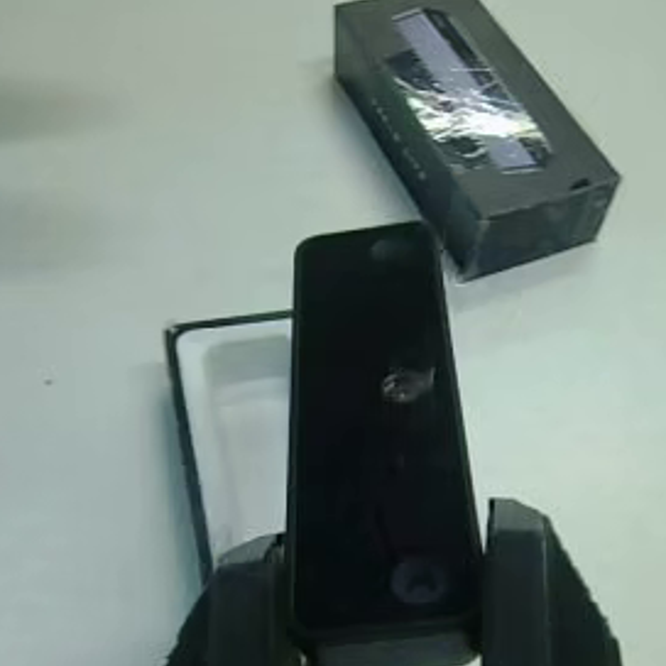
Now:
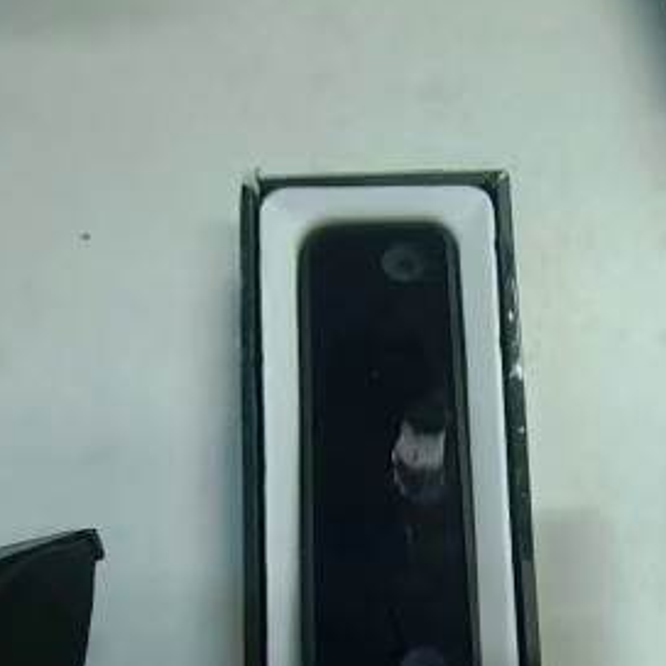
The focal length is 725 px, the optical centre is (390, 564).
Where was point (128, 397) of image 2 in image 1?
[92, 481]
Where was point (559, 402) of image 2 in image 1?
hidden
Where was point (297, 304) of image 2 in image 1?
[208, 394]
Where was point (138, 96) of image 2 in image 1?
[77, 297]
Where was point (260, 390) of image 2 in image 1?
[191, 447]
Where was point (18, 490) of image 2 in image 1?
[15, 554]
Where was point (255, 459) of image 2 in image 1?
[193, 489]
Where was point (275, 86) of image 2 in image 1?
[172, 282]
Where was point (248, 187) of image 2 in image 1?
[168, 330]
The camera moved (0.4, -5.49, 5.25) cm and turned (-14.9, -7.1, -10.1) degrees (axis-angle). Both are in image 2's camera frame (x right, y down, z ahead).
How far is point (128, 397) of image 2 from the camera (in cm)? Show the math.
Same point in image 1: (92, 481)
Lens distortion: small
Corrected for the turn = (92, 481) rotated by (14.9, 7.1, 10.1) degrees = (211, 242)
Disparity in y = 242 - 397 = -155 px
Pixels from centre = 242 - 564 = -322 px
Depth = (focal length · move down - pixels from centre · move ahead) / disparity = (725 · (-5.49) - (-322) · 5.25) / (-155) = (-3980.25 - (-1690.5)) / (-155) = -2289.75 / (-155) = 14.8 cm
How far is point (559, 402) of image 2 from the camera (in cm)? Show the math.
Same point in image 1: hidden, so can't triangulate
Depth ≈ 14.9 cm
